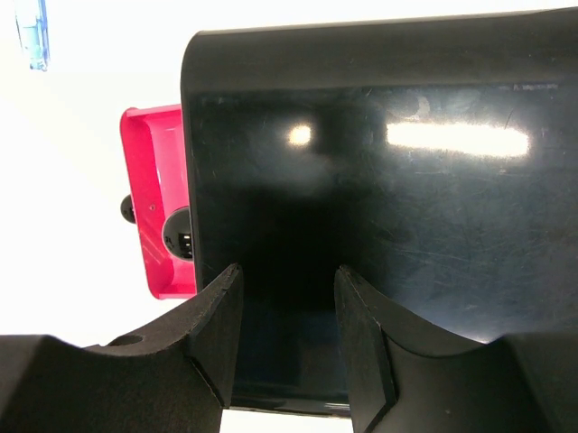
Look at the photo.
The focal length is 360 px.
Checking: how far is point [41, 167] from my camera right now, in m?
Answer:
0.356 meters, roughly.
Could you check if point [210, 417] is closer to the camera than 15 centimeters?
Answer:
Yes.
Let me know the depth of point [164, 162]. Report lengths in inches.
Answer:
About 13.0 inches from the camera.
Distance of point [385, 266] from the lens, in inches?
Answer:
Its depth is about 5.8 inches.
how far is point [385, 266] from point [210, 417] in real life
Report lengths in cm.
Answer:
8.8 centimeters or so.
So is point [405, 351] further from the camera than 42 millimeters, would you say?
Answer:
Yes.
